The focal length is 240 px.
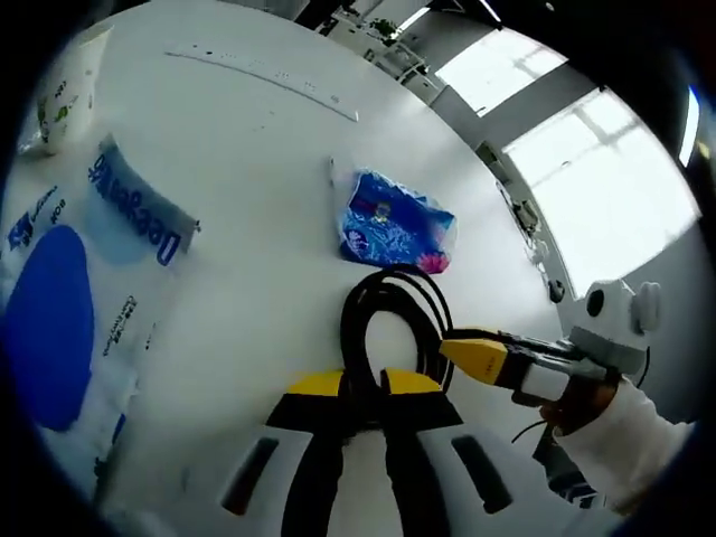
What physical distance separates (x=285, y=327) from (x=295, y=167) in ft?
0.409

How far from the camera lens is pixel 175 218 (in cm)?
7.5

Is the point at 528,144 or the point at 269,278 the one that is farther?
the point at 528,144

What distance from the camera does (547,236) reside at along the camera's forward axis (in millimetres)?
1649

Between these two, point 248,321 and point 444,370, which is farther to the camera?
point 444,370

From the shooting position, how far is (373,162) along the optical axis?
0.253 meters

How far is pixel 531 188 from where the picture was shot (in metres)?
1.829

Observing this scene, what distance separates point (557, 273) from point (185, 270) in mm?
2269

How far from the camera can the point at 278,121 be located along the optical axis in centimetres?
18.0

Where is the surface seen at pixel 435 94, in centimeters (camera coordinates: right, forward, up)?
(92.7, 242.7, 227.2)

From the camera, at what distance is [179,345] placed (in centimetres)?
7.9

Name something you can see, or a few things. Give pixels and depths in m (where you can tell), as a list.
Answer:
- crumpled blue packet (394, 222): 0.210 m
- black cable (386, 324)
- white table (257, 201): 0.138 m

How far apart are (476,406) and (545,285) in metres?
1.149

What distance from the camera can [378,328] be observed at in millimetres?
162

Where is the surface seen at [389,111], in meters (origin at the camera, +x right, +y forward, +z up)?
(0.048, 0.397, 0.308)

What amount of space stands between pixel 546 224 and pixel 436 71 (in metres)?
3.264

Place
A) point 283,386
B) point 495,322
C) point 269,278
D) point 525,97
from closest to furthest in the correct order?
1. point 283,386
2. point 269,278
3. point 495,322
4. point 525,97

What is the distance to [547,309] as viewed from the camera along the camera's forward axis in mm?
797
